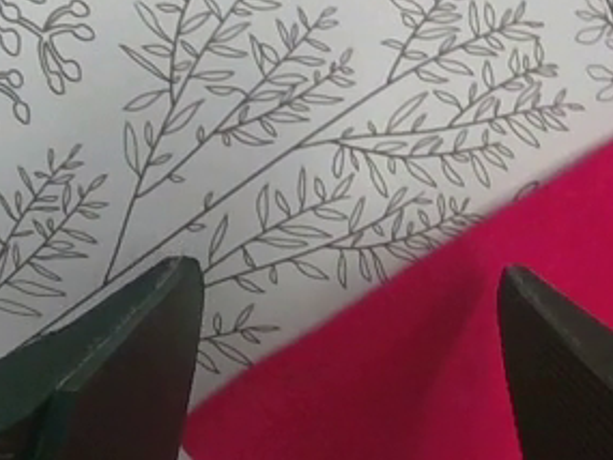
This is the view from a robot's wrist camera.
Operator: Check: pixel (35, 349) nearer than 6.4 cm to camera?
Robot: no
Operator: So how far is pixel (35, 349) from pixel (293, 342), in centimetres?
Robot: 6.4 cm
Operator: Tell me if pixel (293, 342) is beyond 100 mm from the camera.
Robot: yes
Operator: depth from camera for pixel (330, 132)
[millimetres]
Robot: 153 mm
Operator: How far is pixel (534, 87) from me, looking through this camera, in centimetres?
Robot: 15.6 cm
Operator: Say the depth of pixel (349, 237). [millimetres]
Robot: 157 mm
